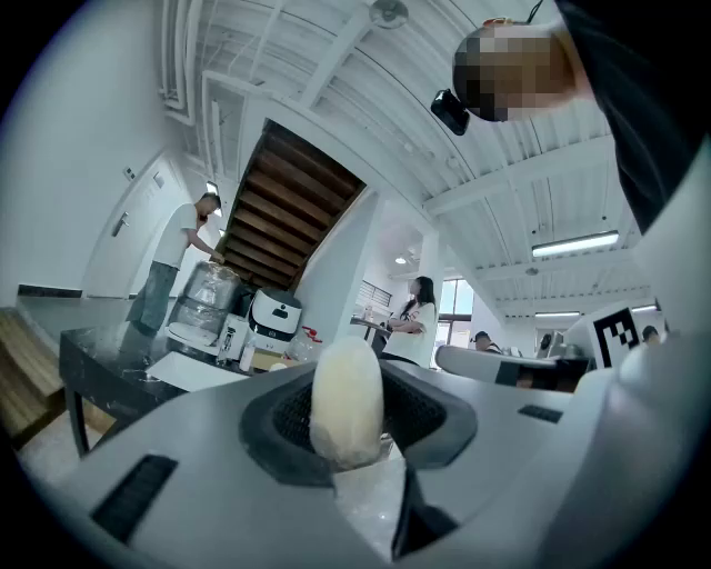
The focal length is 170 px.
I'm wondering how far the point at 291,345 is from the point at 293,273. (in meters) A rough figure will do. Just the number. 1.6
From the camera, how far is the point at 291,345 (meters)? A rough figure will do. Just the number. 1.2
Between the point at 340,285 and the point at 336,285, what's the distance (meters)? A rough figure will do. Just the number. 0.1
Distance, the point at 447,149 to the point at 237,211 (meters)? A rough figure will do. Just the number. 2.4
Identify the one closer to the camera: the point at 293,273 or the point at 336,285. point at 336,285
